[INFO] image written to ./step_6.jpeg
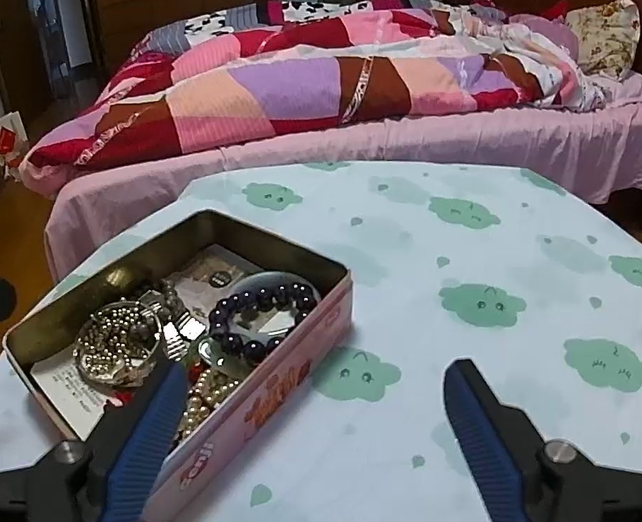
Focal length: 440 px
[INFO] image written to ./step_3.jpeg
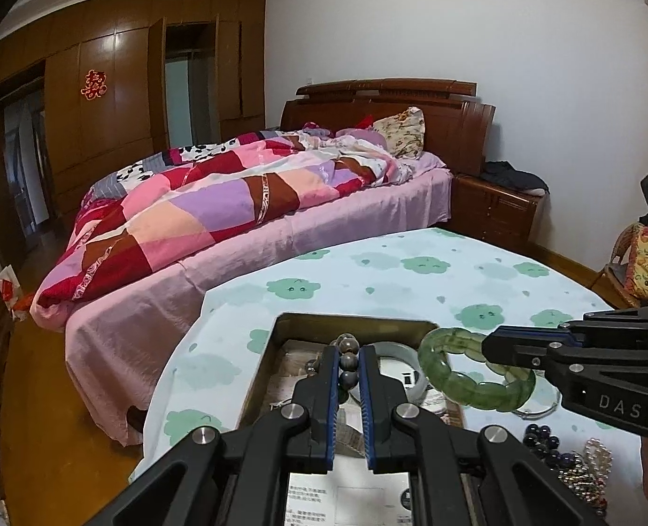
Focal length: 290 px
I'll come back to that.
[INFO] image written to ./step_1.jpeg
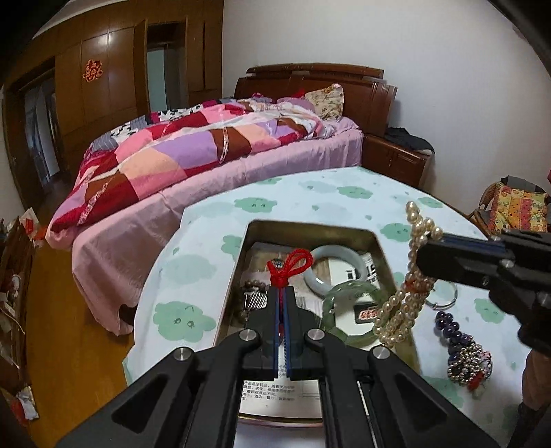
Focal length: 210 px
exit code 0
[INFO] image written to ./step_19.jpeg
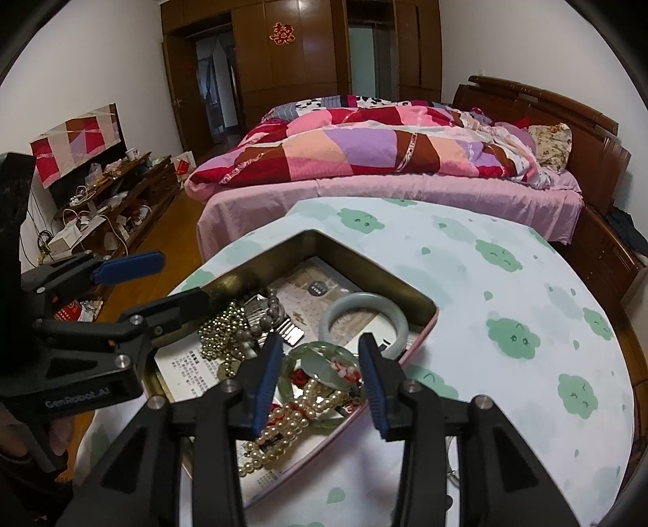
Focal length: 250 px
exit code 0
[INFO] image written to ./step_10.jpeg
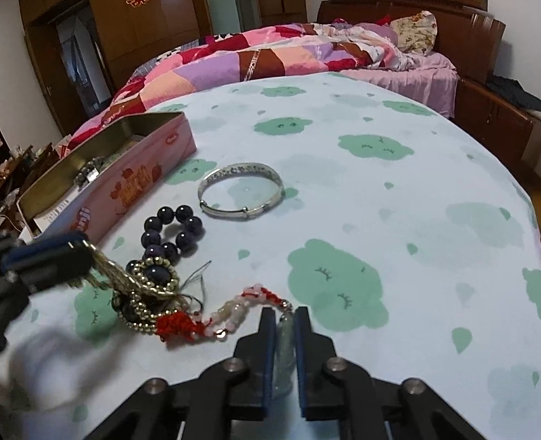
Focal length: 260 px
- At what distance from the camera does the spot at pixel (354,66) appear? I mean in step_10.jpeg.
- It's 99.1 cm away.
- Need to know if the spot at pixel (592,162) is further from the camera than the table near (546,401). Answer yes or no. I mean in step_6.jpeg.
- yes
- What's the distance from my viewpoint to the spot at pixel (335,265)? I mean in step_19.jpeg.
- I'd estimate 24.9 cm.
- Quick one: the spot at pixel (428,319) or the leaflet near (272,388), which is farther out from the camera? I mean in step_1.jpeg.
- the spot at pixel (428,319)
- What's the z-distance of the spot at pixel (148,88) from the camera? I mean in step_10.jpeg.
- Maybe 84.5 cm.
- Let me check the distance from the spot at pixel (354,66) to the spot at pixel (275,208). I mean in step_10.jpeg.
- Best guess: 114.4 cm.
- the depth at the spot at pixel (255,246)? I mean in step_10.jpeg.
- The depth is 16.2 cm.
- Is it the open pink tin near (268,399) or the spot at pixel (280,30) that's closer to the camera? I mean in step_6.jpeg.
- Going with the open pink tin near (268,399).
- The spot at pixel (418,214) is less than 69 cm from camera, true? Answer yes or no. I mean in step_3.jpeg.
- no
